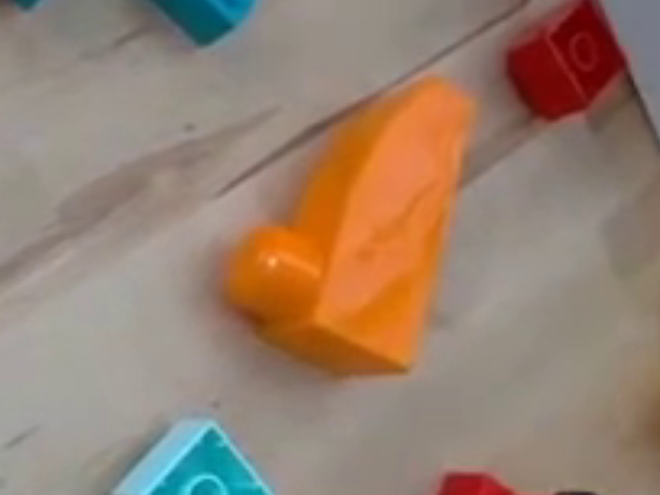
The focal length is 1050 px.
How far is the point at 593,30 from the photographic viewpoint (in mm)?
423

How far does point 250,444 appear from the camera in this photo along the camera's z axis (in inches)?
12.82

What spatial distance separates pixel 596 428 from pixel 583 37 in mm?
145

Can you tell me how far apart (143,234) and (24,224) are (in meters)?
0.04

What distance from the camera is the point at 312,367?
0.34m

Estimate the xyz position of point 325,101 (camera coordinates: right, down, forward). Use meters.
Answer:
(-0.004, -0.048, 0.366)

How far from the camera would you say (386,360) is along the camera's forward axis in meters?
0.33

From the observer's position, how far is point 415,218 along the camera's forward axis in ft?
1.11

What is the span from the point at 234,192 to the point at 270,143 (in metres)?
0.02

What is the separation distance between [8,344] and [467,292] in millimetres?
175

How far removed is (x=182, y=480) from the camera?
286mm

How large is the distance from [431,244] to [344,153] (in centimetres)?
4.0

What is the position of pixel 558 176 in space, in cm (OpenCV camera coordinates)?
(8.3, -2.6, 42.9)

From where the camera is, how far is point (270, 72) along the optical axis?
1.160 feet

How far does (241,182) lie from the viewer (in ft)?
1.11

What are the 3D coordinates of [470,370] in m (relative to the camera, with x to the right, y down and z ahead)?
(0.048, 0.044, 0.387)

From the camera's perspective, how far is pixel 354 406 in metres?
0.35
